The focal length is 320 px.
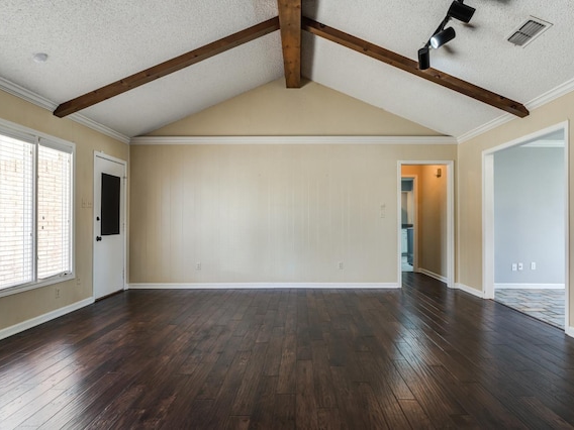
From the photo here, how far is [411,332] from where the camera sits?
11.1 feet

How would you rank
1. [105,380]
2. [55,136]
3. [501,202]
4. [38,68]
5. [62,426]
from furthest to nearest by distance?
[501,202] > [55,136] > [38,68] > [105,380] > [62,426]

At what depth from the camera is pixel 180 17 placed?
3.37m

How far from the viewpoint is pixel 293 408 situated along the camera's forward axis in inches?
80.2

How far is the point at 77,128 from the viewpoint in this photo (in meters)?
4.50

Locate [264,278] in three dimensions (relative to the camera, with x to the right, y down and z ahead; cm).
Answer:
(-39, 110, 567)

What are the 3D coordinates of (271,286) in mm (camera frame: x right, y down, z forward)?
(-265, 1236, 5650)

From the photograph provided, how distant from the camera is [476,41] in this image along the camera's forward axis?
10.5 ft

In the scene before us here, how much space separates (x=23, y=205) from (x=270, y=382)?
3297mm

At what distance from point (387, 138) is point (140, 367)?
4.92 meters

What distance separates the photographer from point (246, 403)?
2.10 m

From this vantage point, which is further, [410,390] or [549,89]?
[549,89]

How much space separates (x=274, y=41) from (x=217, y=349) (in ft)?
13.0

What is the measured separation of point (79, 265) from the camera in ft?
14.9

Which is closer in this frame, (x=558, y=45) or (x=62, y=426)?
(x=62, y=426)

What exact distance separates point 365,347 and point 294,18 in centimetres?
353

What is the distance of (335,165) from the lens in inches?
223

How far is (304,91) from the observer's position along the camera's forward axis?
5.73 meters

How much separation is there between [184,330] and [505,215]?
216 inches

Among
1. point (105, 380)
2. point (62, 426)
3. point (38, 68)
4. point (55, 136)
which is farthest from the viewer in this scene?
point (55, 136)

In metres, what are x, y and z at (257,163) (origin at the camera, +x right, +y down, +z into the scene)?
(-0.51, -0.91, 5.71)

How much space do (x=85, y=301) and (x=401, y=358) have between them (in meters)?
4.22

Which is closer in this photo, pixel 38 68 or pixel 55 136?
pixel 38 68
